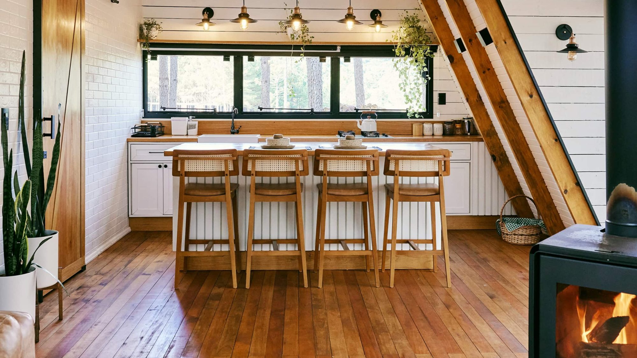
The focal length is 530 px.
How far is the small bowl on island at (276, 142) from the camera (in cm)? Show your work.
Edges: (261, 146), (294, 146)
Actual size: about 25.3 cm
Apparent size = 294 - 261 = 33 px
Depth = focal length * actual size / apparent size = 530 * 25.3 / 33 = 406.3 cm
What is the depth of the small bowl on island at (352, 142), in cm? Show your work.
Edges: (333, 146), (366, 146)
Actual size: about 24.9 cm
Apparent size = 366 - 333 = 33 px
Depth = focal length * actual size / apparent size = 530 * 24.9 / 33 = 399.9 cm
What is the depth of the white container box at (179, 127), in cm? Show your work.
Edges: (179, 117), (179, 135)
Actual size: about 21.3 cm
Apparent size = 135 - 117 = 18 px
Depth = focal length * actual size / apparent size = 530 * 21.3 / 18 = 627.2 cm
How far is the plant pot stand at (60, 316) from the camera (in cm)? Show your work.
Edges: (43, 288), (38, 342)
Actual size: about 32.8 cm
Apparent size = sqrt((43 - 38)^2 + (342 - 288)^2) = 54 px
Depth = focal length * actual size / apparent size = 530 * 32.8 / 54 = 321.9 cm
